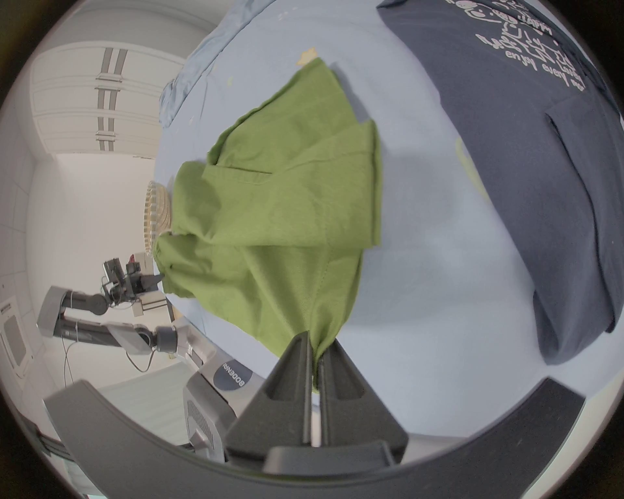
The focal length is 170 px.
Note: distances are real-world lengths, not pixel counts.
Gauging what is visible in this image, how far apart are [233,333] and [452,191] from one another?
332mm

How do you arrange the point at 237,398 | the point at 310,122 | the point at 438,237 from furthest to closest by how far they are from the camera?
the point at 237,398, the point at 310,122, the point at 438,237

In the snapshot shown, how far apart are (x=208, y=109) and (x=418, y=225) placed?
0.487m

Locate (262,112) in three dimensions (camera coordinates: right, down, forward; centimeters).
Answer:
(-5.7, -16.0, 15.9)

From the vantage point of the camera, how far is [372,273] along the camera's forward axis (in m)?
0.122

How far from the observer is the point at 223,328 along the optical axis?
0.273 meters

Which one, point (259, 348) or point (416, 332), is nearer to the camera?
point (416, 332)

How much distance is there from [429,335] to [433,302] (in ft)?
0.085

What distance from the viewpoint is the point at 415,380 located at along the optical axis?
10.4 centimetres

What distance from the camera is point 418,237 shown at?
4.04 inches

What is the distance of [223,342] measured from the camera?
0.288 meters

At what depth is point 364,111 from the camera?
11.2cm

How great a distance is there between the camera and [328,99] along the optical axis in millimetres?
117

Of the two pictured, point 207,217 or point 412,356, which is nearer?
point 412,356

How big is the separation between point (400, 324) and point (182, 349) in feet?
1.889

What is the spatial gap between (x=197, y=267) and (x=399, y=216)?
0.297m

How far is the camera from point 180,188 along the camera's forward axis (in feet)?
0.754

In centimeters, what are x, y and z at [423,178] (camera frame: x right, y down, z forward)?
(7.6, -4.8, 9.6)

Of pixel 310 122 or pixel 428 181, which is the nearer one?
pixel 428 181

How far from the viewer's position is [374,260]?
0.397 ft

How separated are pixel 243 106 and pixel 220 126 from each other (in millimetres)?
73

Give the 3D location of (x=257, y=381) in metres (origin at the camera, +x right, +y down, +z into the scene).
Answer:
(-0.090, 0.219, 0.229)

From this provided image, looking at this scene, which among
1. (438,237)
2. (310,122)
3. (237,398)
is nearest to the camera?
(438,237)
